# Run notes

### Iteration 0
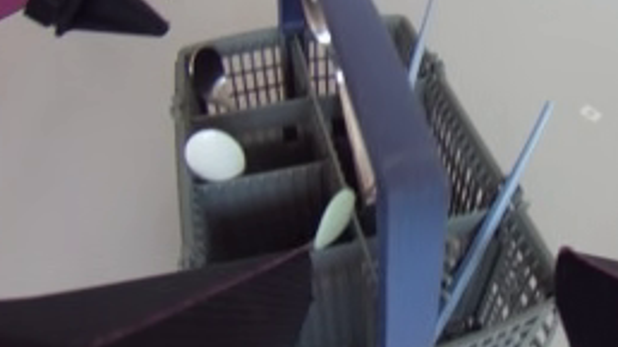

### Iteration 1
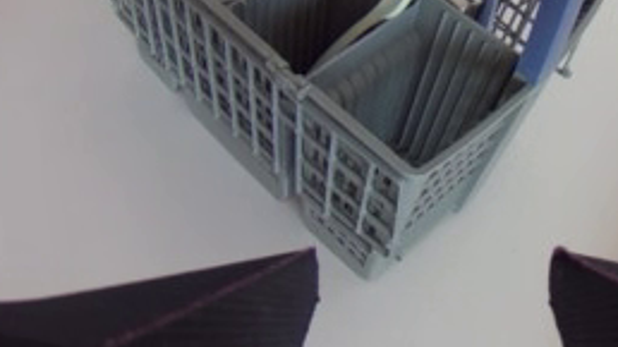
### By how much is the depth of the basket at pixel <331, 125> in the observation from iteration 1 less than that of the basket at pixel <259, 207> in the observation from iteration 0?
4 in

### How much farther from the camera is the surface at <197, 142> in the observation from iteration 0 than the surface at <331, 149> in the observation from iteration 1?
4 in

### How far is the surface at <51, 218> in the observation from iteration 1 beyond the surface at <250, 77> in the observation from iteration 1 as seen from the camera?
3 in

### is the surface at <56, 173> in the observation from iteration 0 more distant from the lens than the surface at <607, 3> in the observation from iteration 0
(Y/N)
N

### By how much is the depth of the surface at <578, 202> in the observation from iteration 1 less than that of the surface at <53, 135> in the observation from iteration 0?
6 in

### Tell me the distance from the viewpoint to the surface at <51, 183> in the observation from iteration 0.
17 in

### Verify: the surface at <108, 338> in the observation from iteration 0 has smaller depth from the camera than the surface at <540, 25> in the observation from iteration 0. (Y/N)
Y

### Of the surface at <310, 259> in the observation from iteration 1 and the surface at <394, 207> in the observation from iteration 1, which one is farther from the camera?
The surface at <394, 207> in the observation from iteration 1

